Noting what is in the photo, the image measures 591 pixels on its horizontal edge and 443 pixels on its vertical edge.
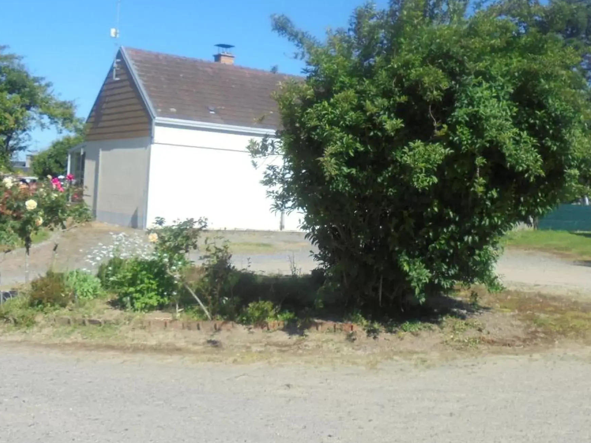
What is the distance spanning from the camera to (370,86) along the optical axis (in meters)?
8.59

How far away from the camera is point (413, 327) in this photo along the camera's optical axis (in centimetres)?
953

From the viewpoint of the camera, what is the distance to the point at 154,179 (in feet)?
79.3

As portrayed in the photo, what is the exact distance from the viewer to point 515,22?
29.9 ft

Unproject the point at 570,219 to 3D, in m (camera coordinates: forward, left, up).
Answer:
(41.09, -13.74, 0.08)

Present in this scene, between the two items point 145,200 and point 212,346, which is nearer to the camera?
point 212,346

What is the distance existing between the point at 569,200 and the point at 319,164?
106 inches

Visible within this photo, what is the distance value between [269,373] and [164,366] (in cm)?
105

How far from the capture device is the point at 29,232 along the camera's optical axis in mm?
10240

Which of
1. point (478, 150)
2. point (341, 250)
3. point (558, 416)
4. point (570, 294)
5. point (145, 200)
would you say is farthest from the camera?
point (145, 200)

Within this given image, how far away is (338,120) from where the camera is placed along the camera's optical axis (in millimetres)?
8517

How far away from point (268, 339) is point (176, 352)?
103 cm

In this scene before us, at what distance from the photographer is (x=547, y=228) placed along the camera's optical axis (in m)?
40.6

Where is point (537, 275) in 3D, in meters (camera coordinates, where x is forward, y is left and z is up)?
(16.71, -4.89, -1.09)

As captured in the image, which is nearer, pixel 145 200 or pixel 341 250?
pixel 341 250

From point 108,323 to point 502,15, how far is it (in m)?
5.72

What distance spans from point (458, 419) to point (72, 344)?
4487mm

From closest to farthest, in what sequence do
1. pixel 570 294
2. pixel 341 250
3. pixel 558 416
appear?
pixel 558 416, pixel 341 250, pixel 570 294

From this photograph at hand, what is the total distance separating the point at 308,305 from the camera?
1058 cm

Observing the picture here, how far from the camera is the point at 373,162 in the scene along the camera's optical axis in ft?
28.7

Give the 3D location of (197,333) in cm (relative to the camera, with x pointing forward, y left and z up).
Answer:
(931, 107, -123)

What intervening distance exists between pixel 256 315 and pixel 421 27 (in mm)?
3695

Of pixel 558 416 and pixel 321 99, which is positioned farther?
pixel 321 99
